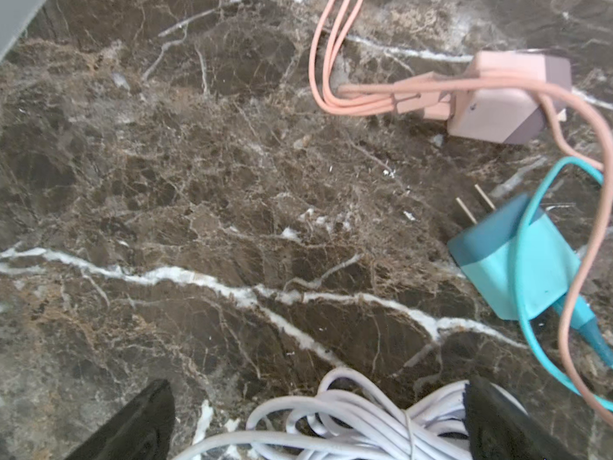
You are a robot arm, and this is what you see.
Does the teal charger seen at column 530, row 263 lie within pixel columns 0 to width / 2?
No.
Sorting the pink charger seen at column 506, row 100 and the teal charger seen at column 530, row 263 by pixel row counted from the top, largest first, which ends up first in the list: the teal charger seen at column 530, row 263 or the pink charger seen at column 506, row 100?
The teal charger.
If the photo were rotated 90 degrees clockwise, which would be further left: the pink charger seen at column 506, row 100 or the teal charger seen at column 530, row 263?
The teal charger.
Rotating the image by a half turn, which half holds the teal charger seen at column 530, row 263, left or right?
Left.
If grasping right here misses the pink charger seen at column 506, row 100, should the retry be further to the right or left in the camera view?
Right.
